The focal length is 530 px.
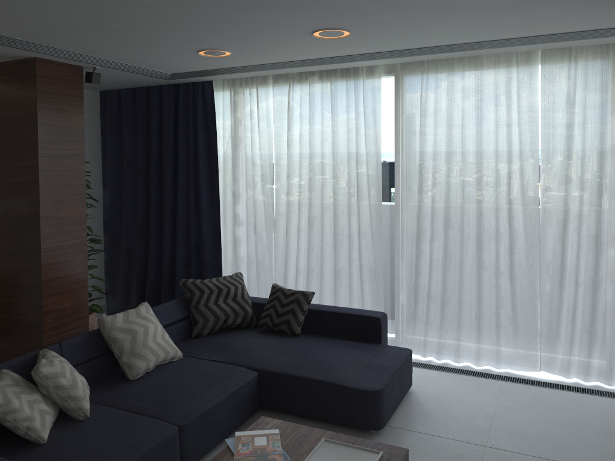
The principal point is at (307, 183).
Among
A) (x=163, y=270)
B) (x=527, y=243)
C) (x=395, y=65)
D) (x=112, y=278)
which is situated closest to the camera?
(x=527, y=243)

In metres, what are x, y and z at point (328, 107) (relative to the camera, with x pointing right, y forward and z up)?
(0.20, 4.98, 0.71)

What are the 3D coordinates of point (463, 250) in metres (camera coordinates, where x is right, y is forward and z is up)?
(1.30, 4.40, -0.56)

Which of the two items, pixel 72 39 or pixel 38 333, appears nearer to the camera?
pixel 72 39

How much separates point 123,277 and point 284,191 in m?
2.24

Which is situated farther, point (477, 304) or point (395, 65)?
point (395, 65)

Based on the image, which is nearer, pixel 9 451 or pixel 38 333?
pixel 9 451

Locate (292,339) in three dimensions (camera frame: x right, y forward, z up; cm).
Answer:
(-12, 413, -122)

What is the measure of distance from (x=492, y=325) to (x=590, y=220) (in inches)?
44.3

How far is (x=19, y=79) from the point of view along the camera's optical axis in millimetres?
4236

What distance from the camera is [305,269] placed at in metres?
5.12

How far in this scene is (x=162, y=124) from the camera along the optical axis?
227 inches

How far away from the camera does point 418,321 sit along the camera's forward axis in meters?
4.59

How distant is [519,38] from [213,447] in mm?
3290

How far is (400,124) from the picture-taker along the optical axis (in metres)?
4.74

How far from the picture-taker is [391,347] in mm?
4018

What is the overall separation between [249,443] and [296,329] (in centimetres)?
167

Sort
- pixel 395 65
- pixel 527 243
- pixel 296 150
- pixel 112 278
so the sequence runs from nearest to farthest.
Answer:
1. pixel 527 243
2. pixel 395 65
3. pixel 296 150
4. pixel 112 278

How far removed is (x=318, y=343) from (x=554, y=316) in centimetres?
185

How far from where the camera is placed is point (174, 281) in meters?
5.75

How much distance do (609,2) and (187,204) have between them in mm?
4160

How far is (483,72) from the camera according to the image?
14.0 feet

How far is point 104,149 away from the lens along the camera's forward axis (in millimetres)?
6076
